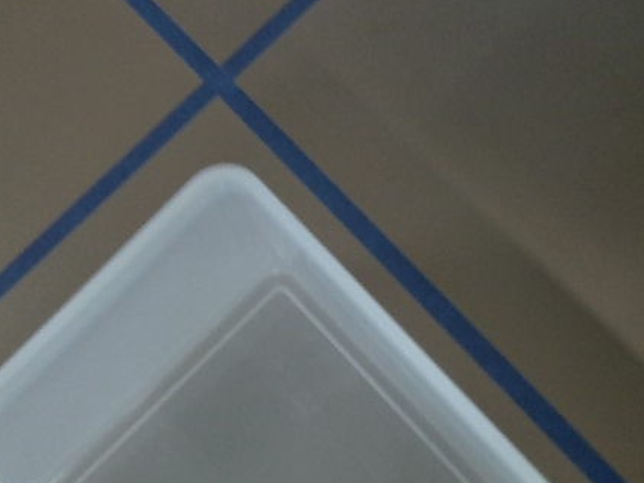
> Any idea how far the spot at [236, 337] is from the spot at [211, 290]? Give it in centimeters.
4 cm
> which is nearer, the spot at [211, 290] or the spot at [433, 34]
The spot at [211, 290]
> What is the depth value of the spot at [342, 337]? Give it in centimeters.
30 cm
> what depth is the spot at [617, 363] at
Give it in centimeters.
29 cm
